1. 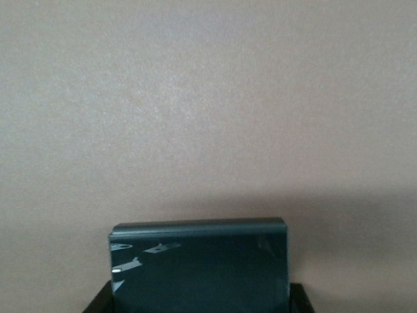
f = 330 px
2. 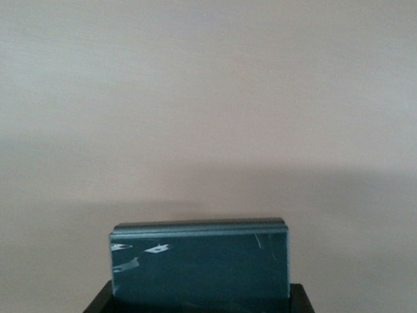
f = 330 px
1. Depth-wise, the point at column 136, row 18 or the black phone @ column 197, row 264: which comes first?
Going with the black phone @ column 197, row 264.
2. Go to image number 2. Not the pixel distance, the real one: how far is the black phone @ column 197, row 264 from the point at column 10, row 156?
I get 144 mm.
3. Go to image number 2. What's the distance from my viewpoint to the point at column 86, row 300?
The point at column 86, row 300 sits about 217 mm away.
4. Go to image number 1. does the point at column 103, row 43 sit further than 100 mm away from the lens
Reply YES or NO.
YES
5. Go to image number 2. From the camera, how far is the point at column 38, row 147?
Looks like 209 mm.
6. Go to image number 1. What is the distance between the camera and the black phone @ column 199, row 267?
The black phone @ column 199, row 267 sits about 130 mm away.
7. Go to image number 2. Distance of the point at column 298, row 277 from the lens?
215 mm from the camera.
